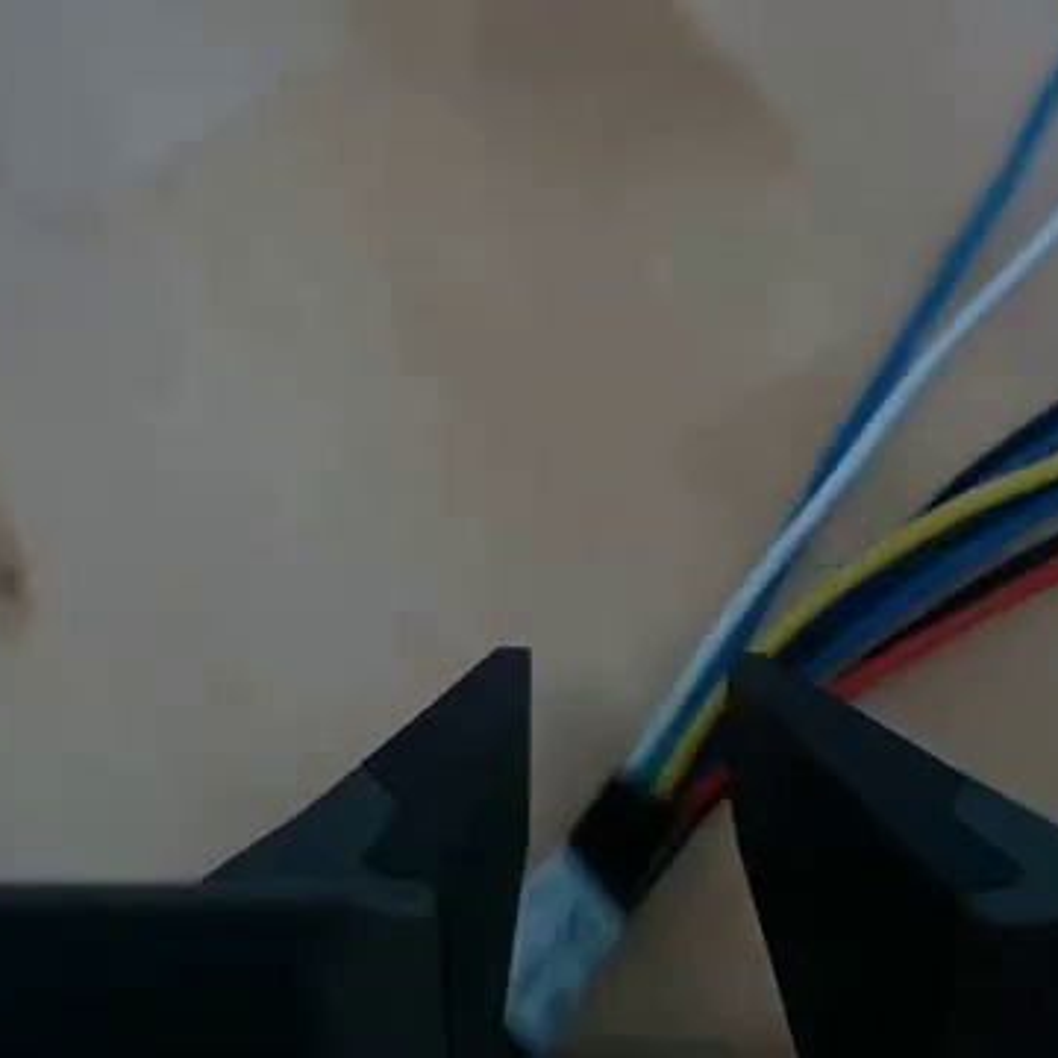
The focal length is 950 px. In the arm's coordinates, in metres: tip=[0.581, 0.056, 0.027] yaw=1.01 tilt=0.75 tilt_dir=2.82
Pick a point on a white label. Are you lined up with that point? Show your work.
White label: at (568, 936)
Going straight down, the gripper lands at: (641, 703)
Error right in the image: about -0.009 m
Error up in the image: about -0.027 m
Image right, in the arm's axes = (cos(yaw), sin(yaw)) = (cos(1.01), sin(1.01)) = (0.532, 0.847)
Image up, in the arm's axes = (-sin(yaw), cos(yaw)) = (-0.847, 0.532)
Move = error right * image right + error up * image up = -0.009 * (0.532, 0.847) + (-0.027) * (-0.847, 0.532) = (0.018, -0.022) m
New position = tip + move = (0.581, 0.056) + (0.018, -0.022) = (0.599, 0.034) m
Distance to move = sqrt(0.018^2 + (-0.022)^2) = 0.028 m
Lined up (within 0.02 m)? 0.028 >= 0.02, so no
